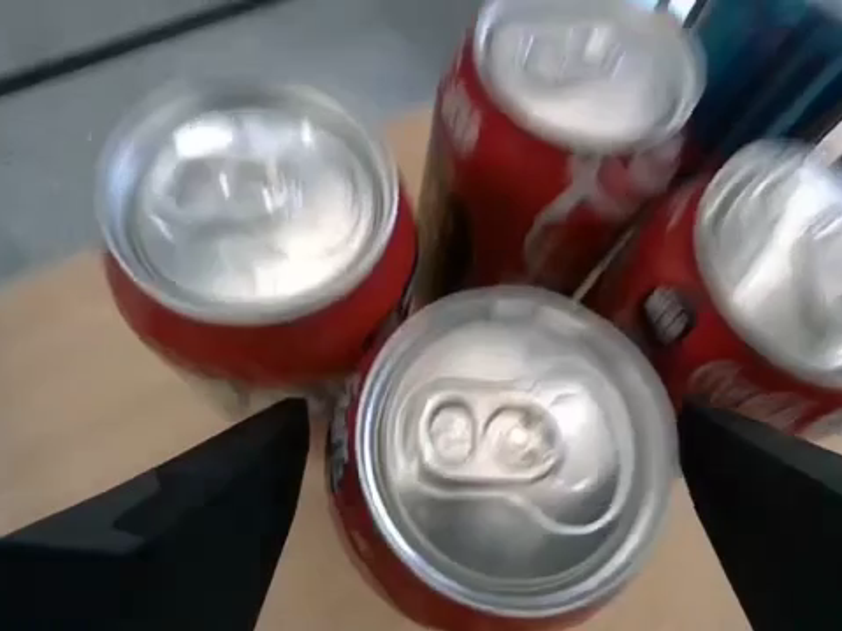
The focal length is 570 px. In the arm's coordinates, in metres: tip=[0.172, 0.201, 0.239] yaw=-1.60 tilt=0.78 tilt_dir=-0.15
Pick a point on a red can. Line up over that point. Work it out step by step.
Red can: at (503, 447)
Going straight down, the gripper lands at: (486, 421)
Offset right in the picture ≈ -0.002 m
Offset up in the picture ≈ -0.009 m
Picture right, in the arm's axes = (cos(yaw), sin(yaw)) = (cos(-1.60), sin(-1.60)) = (-0.029, -1.000)
Picture up, in the arm's axes = (-sin(yaw), cos(yaw)) = (1.000, -0.029)
Move = offset right * picture right + offset up * picture up = -0.002 * (-0.029, -1.000) + (-0.009) * (1.000, -0.029) = (-0.009, 0.002) m
Goal = tip + move = (0.172, 0.201) + (-0.009, 0.002) = (0.163, 0.203) m
Length of the move = sqrt((-0.009)^2 + 0.002^2) = 0.009 m
Lined up already (within 0.02 m)? 0.009 < 0.02, so yes
